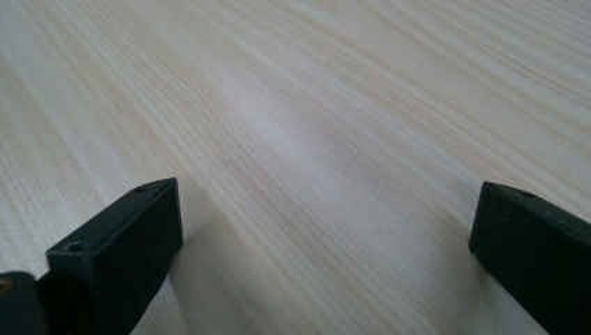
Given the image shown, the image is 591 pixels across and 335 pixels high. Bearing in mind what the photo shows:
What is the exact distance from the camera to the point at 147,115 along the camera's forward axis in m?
0.12

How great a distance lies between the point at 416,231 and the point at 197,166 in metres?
0.08

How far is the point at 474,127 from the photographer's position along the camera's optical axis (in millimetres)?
117

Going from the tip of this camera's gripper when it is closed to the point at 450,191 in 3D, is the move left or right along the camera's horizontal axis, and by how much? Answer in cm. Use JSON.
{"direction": "right", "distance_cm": 4.5}

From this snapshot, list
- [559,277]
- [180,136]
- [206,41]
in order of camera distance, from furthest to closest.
[206,41]
[180,136]
[559,277]

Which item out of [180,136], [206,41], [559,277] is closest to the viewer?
[559,277]

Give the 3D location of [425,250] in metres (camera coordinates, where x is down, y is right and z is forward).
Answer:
(0.026, 0.042, 0.096)

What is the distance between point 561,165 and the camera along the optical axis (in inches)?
4.31

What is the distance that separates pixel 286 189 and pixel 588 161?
0.11 meters

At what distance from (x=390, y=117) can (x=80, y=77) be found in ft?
0.44

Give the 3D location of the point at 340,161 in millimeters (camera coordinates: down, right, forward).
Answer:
(-2, 17, 111)

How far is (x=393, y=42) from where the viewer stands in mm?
139

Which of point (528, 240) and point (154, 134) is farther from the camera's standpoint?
point (154, 134)

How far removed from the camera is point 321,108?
0.12 metres

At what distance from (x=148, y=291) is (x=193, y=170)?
50 mm

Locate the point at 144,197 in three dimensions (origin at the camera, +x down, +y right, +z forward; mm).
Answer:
(7, -34, 68)

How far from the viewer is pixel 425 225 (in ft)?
0.33

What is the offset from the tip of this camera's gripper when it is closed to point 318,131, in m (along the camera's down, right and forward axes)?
(-0.020, 0.000, 0.004)

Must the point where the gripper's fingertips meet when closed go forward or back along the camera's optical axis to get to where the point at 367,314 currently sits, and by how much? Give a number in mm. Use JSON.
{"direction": "back", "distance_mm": 25}

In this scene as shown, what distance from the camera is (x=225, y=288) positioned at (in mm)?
91

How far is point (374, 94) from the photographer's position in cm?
12.5

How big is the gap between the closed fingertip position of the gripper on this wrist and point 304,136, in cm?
1.9

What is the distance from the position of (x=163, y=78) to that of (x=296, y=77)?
2.24 inches

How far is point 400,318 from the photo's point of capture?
87 millimetres

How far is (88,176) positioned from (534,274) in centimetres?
13.6

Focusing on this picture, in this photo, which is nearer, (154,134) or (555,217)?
(555,217)

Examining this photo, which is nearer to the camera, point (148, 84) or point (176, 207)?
point (176, 207)
